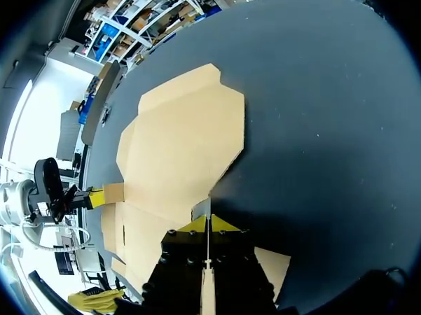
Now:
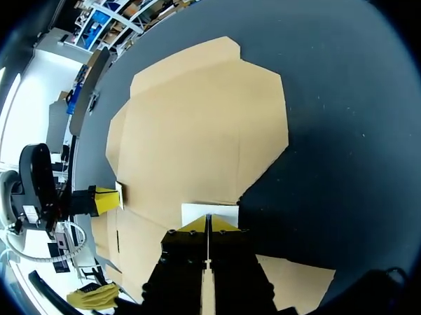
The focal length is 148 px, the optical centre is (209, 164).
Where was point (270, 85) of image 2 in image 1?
[235, 105]
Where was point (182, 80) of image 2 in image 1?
[177, 102]
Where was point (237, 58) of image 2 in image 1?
[217, 82]
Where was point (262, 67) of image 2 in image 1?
[234, 89]
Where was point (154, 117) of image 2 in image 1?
[156, 132]
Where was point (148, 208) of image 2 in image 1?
[149, 203]
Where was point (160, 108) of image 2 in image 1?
[161, 124]
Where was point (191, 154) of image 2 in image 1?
[180, 160]
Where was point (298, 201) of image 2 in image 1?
[254, 193]
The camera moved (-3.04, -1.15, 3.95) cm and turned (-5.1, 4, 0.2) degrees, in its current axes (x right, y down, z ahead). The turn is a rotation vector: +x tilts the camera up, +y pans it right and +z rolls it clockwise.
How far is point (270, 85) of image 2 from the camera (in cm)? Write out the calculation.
Same point in image 1: (235, 105)
Lens distortion: too large to triangulate
Estimated depth ≈ 9.9 cm
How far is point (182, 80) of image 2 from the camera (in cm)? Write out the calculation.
Same point in image 1: (177, 102)
Lens distortion: too large to triangulate
Estimated depth ≈ 15.3 cm
